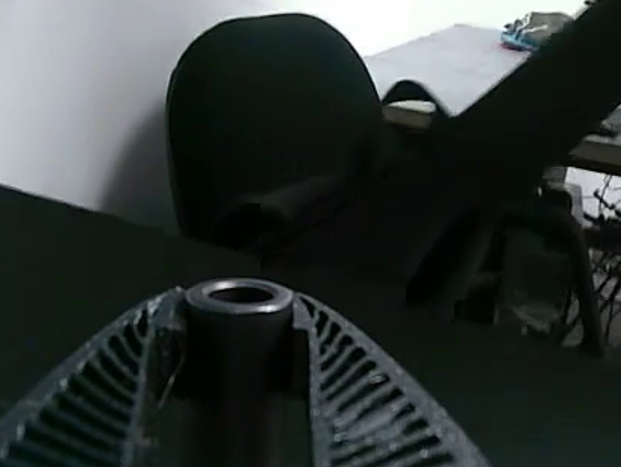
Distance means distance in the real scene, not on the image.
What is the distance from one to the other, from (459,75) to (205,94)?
37.04 inches

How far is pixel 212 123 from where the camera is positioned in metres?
0.783

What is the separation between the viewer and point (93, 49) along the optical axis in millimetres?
747

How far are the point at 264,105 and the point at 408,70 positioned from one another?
32.63 inches

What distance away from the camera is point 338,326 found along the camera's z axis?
0.119 meters

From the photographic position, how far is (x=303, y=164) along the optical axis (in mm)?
901

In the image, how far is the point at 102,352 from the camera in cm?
10.7

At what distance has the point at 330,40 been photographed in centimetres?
103.1

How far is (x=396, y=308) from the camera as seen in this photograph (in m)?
0.493

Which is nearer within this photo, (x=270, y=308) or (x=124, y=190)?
(x=270, y=308)

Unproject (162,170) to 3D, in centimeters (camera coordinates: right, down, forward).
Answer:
(-20.7, -8.8, 94.7)

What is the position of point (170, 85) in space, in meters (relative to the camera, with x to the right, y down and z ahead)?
(-0.163, -0.172, 0.783)

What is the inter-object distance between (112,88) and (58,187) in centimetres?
13.9

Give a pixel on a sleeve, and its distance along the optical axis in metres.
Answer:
(235, 369), 0.121 metres

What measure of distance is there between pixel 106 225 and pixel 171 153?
236mm

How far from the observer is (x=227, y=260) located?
1.742 ft

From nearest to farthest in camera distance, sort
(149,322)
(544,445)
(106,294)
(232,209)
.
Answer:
(149,322) → (544,445) → (106,294) → (232,209)

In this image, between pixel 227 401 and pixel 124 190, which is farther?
pixel 124 190
